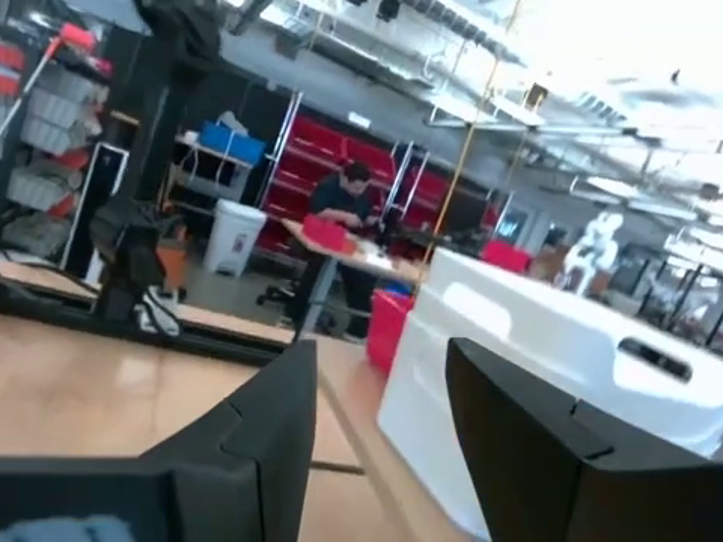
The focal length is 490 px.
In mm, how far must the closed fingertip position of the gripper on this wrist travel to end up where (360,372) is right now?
321

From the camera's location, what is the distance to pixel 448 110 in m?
4.804

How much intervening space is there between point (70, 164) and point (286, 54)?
8.023 ft

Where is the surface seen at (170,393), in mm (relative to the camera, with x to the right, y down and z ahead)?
(-218, 140, 543)

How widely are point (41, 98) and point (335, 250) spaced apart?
167.8cm

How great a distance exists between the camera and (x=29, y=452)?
1.244 ft

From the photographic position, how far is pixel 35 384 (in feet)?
1.512

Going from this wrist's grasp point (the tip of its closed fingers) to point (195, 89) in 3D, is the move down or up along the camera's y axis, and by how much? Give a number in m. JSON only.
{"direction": "up", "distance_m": 0.242}

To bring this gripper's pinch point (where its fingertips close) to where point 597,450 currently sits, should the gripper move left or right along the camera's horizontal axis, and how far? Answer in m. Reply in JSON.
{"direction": "right", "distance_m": 0.025}

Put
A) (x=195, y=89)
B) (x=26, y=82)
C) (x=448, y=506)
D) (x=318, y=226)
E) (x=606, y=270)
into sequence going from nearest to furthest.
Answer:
(x=448, y=506)
(x=195, y=89)
(x=26, y=82)
(x=318, y=226)
(x=606, y=270)

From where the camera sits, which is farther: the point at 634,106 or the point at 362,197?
the point at 634,106

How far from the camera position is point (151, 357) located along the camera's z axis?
1.978 ft

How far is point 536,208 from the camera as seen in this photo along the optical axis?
5.093 meters

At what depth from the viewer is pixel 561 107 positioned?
4.910 m

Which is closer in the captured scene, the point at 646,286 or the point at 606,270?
the point at 606,270

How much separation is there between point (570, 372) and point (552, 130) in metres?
5.288

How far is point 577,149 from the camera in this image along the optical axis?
5.013 meters

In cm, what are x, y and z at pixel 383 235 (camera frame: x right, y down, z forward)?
(16.0, -27.3, 378.0)

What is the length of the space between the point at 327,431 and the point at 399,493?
34.9 cm

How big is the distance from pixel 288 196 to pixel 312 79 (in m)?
1.196

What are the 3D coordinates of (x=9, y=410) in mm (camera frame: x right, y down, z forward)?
(-315, 124, 414)

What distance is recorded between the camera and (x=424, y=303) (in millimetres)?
320

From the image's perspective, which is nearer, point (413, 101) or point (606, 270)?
point (606, 270)

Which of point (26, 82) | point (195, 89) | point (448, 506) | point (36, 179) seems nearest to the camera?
point (448, 506)

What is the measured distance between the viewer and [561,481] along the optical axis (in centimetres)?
6.4

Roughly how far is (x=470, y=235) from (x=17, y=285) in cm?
393.0

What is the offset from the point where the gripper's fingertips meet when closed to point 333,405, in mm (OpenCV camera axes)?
(-25, 80, 250)
